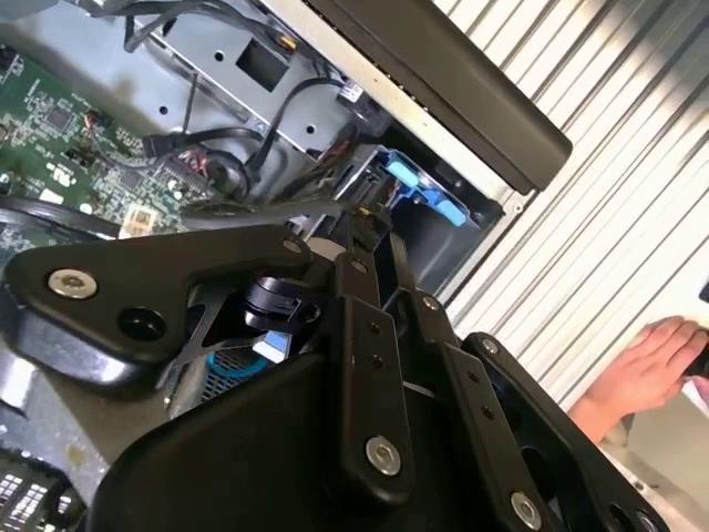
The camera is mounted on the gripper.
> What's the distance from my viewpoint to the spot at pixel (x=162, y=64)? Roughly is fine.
approx. 0.31 metres
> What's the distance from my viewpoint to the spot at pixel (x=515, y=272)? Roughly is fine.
approx. 0.41 metres
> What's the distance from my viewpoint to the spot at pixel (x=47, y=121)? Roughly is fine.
approx. 0.30 metres
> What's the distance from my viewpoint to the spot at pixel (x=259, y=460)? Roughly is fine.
approx. 0.06 metres
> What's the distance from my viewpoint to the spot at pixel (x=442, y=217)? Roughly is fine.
approx. 0.28 metres
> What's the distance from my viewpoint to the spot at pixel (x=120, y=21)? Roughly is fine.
approx. 0.30 metres
